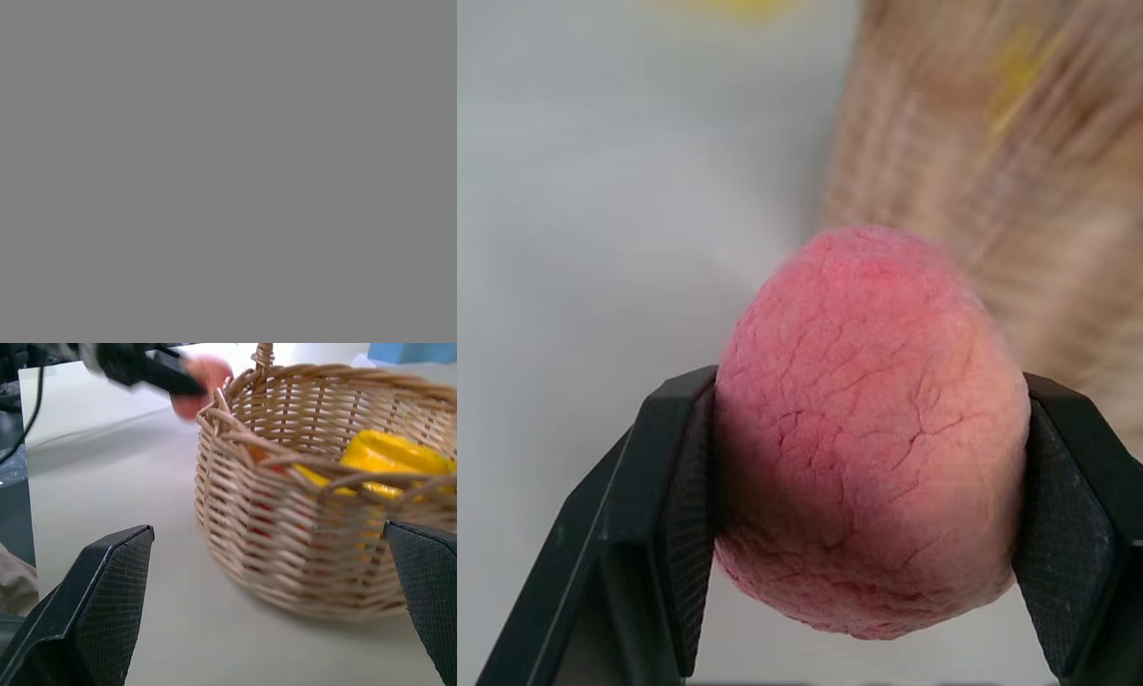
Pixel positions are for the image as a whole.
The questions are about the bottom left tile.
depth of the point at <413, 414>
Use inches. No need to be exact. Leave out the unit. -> 11
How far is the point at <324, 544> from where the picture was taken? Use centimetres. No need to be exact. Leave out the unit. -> 16
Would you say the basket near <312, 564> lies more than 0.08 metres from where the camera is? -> Yes
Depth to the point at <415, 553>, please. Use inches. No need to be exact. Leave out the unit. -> 3
